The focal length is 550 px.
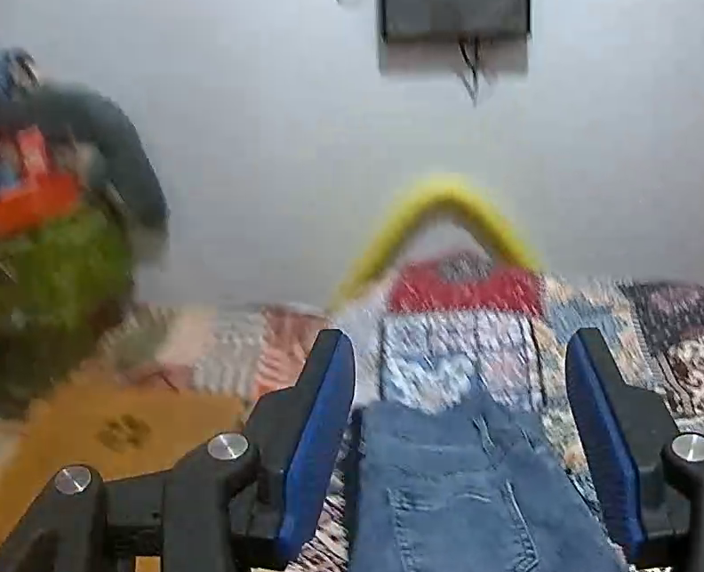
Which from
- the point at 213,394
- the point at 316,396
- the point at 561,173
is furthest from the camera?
the point at 561,173

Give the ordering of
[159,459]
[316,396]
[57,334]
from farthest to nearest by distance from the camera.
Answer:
[57,334]
[159,459]
[316,396]

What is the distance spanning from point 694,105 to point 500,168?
64.7 cm

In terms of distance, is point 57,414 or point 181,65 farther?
point 181,65

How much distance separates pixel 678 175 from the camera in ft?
4.73

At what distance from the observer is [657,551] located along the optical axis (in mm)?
60

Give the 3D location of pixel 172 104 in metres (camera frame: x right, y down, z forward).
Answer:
(-0.545, -0.504, 1.481)

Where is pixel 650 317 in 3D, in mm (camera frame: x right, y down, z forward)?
(442, 58, 734)

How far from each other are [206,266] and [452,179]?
810 millimetres

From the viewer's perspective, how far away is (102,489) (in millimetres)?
77

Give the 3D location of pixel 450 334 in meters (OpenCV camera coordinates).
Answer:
(0.135, 0.068, 0.755)

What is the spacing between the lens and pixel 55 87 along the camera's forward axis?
4.307 feet

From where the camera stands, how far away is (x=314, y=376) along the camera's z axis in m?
0.11

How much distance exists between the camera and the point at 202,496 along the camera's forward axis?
7.5cm

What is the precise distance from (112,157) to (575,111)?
132.1 centimetres

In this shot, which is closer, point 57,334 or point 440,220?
point 57,334

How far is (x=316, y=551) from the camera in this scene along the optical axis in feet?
1.70

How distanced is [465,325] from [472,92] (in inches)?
34.73

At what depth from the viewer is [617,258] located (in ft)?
5.19

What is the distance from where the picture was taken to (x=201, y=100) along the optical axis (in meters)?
1.47

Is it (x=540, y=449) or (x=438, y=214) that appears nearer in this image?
(x=540, y=449)

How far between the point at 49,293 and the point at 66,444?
702mm

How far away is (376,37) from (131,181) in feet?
2.63
